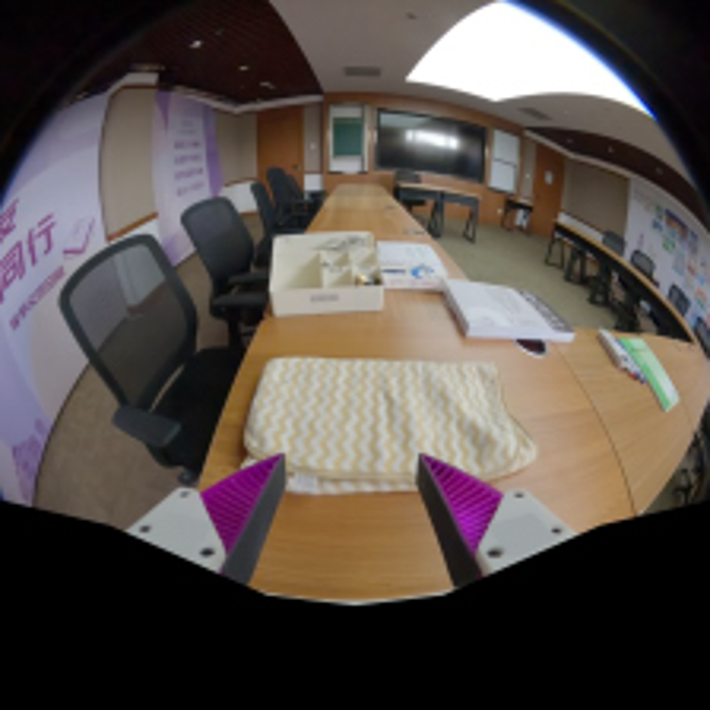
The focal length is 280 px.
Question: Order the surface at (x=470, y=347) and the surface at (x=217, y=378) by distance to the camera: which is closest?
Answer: Closer: the surface at (x=470, y=347)

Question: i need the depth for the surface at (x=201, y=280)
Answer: About 2.479 meters from the camera.

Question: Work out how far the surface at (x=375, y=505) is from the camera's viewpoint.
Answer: It's roughly 0.246 meters from the lens.

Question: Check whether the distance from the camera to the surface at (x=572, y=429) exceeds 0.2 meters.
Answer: Yes.

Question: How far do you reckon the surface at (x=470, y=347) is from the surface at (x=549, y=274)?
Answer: Approximately 3.697 meters.

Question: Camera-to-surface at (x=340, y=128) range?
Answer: About 3.745 meters.

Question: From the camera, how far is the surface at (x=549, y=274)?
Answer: That's 2.991 meters.

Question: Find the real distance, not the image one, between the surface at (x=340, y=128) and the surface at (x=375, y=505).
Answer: My estimate is 5.496 meters.

